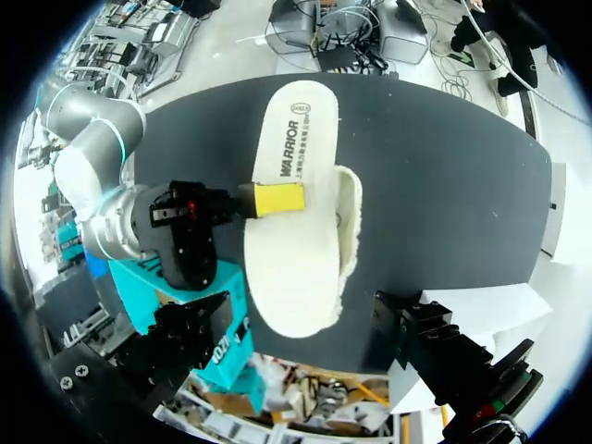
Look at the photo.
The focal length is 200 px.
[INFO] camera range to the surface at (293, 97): 5.7 in
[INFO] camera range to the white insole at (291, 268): 6.5 in
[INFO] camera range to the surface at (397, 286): 13.0 in
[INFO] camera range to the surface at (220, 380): 13.5 in
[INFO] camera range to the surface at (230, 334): 13.7 in
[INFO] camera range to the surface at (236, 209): 5.7 in
